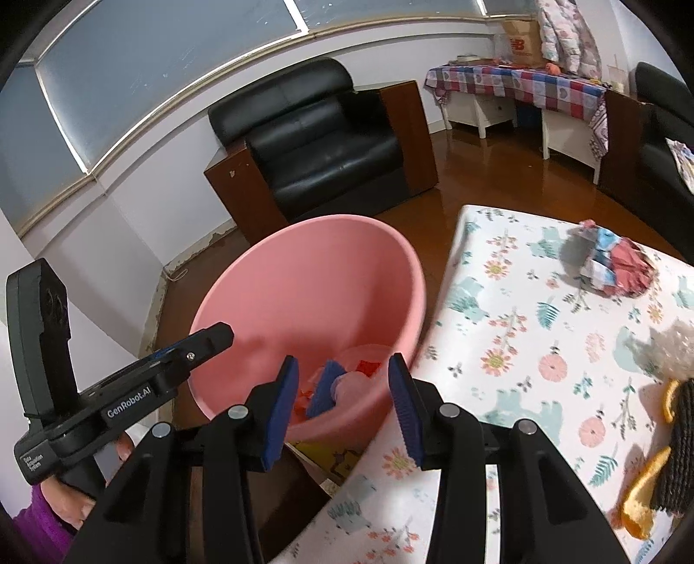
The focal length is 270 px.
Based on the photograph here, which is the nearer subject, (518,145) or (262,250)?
(262,250)

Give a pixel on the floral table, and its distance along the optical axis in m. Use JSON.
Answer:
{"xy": [520, 330], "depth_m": 0.163}

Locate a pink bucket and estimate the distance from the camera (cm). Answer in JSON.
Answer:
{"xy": [303, 278], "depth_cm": 31.6}

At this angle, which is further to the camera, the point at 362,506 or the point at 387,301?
the point at 387,301

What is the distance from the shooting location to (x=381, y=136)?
3.112 ft

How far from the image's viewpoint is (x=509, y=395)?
0.140m

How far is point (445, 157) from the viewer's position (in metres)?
1.364

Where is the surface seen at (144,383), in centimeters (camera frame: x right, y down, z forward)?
(-9.4, 4.1, 9.3)

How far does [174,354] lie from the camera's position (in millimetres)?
127

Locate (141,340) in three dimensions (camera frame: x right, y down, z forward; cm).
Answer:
(-108.9, 24.2, 110.3)

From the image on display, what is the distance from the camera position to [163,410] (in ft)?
2.567

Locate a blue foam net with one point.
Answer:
(325, 386)

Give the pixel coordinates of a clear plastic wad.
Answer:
(668,352)

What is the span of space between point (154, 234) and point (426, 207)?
5.566ft

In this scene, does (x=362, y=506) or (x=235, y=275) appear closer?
(x=362, y=506)

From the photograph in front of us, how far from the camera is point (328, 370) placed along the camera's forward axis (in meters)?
0.355

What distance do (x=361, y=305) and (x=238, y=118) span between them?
1.313 metres

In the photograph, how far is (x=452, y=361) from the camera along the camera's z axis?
0.166m

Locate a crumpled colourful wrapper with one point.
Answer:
(616, 269)

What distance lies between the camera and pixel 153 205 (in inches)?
52.14

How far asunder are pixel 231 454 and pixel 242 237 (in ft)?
5.301

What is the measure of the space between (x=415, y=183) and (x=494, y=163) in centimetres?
56.2
